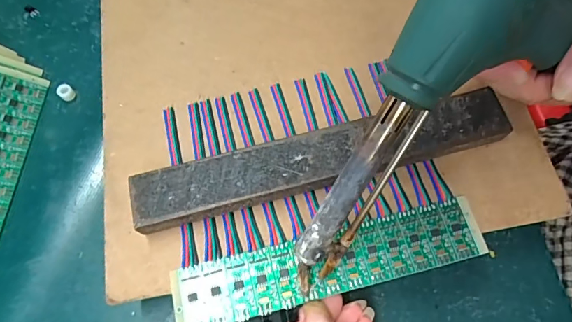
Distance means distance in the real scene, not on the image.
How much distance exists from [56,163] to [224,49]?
13.5 cm

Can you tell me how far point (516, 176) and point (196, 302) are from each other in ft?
0.627

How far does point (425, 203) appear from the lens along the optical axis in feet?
0.739

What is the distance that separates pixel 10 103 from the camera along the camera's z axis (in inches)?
10.90

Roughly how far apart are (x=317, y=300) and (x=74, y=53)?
0.250 meters

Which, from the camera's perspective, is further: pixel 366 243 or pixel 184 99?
pixel 184 99

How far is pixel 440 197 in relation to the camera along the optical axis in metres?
0.226

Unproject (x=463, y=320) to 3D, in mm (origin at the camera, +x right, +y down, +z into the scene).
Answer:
(105, 94, 237)

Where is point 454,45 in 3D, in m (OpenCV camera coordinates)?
(0.060, -0.041, 0.143)

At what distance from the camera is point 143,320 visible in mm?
238

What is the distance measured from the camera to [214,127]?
0.243m

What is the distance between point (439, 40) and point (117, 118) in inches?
7.42

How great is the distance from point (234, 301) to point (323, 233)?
0.063 meters

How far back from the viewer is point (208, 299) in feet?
0.681

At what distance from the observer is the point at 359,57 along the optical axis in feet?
0.849

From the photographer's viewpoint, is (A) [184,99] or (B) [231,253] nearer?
(B) [231,253]

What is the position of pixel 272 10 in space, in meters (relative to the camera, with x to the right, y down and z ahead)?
(-0.009, -0.103, 0.274)

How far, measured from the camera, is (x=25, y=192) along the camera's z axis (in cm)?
26.6

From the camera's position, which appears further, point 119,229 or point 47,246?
point 47,246

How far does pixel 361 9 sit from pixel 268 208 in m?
0.152

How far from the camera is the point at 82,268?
0.814 ft
